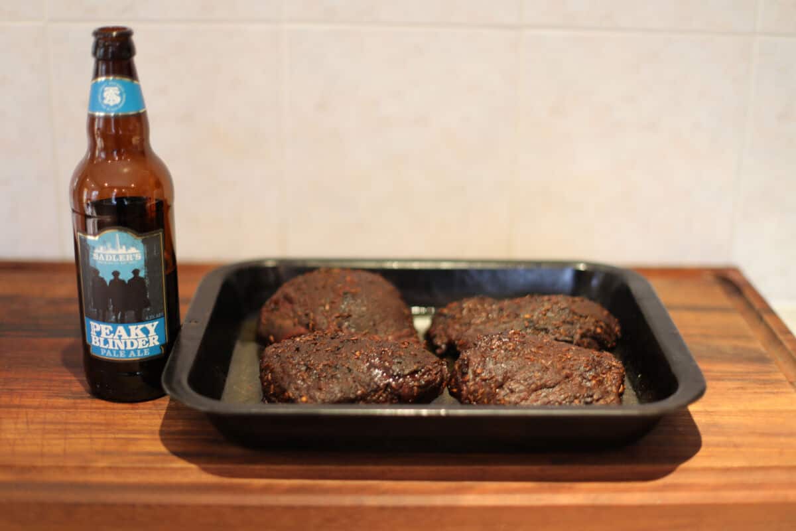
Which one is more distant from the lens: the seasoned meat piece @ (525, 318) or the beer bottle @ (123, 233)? The seasoned meat piece
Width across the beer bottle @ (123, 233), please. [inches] 2.4 in
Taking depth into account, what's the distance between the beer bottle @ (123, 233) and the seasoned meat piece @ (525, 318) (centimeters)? 30.1 cm
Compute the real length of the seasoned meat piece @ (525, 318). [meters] 0.136 m
